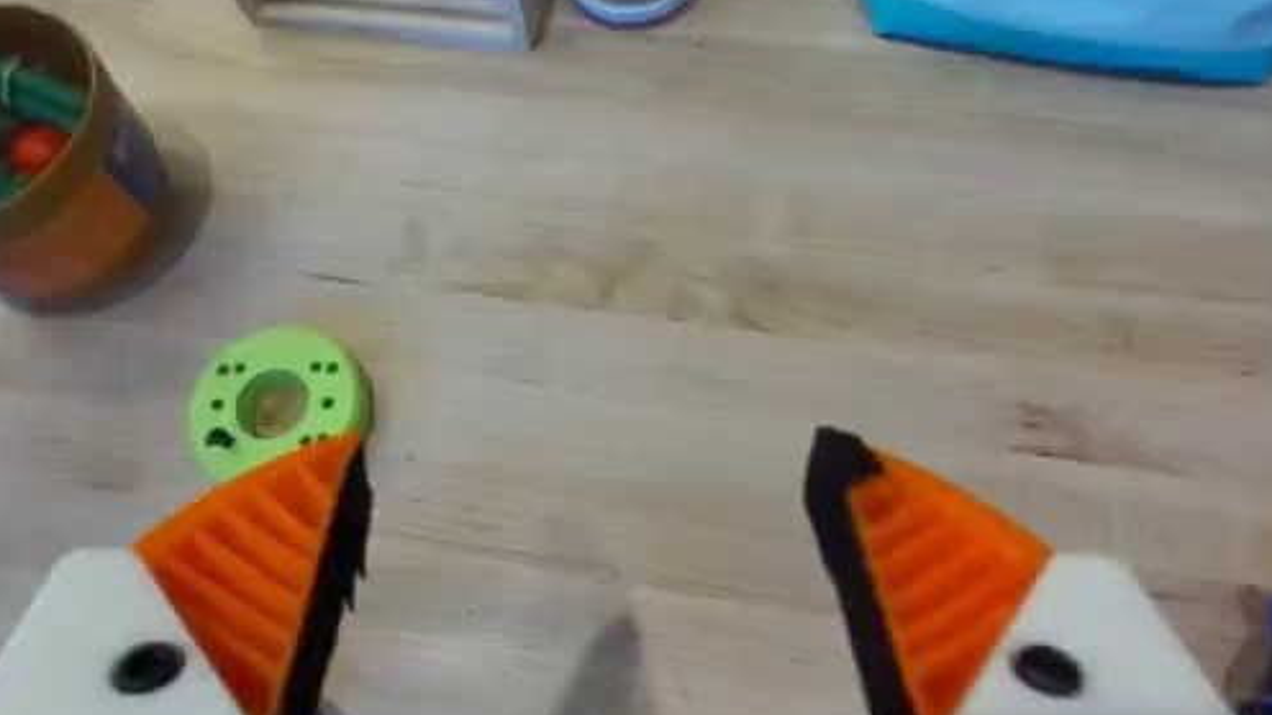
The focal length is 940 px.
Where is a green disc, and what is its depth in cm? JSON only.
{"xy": [283, 390], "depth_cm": 48.8}
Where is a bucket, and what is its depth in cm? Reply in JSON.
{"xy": [60, 242], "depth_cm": 46.5}
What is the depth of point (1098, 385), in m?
0.446
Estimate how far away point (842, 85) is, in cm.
52.1
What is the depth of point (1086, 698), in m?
0.164
